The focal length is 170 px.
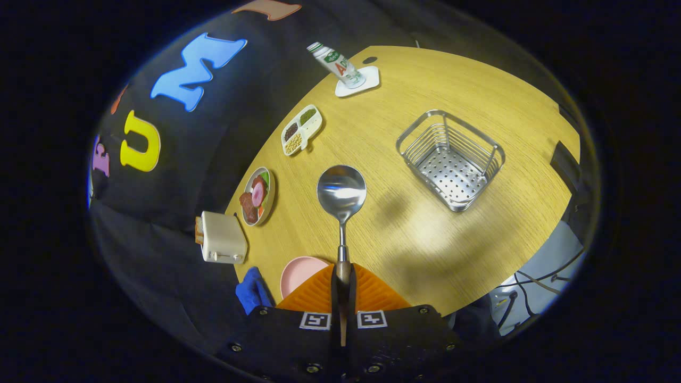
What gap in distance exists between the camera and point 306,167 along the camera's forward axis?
0.41 metres

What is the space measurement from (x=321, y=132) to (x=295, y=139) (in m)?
0.08

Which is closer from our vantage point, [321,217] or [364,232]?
[364,232]

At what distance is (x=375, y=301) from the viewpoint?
85 millimetres

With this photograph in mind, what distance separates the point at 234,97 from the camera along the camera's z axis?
430 millimetres

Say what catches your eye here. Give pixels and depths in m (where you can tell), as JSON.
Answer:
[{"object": "blue cloth", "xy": [251, 290], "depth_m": 0.334}, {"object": "white toaster", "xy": [222, 238], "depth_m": 0.423}, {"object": "white coaster", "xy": [370, 80], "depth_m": 0.387}, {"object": "pink plate", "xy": [299, 272], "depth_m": 0.301}, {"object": "wooden table", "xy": [425, 244], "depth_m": 0.214}, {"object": "wire cutlery holder", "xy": [451, 159]}]

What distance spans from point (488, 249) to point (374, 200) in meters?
0.20

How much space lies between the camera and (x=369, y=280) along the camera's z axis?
0.11 metres

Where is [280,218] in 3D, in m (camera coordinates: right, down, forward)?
(-0.161, 0.056, 0.408)

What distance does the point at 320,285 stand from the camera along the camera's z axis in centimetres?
10.4

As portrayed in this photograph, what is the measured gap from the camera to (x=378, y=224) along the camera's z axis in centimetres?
26.3

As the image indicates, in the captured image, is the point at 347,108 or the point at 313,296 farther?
the point at 347,108

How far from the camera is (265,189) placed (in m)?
0.46

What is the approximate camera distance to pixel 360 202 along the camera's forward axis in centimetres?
14.2

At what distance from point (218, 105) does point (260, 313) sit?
0.71m

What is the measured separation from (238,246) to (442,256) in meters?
0.54

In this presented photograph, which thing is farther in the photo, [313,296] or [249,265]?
[249,265]

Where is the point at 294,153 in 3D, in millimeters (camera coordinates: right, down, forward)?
(-144, -143, 461)
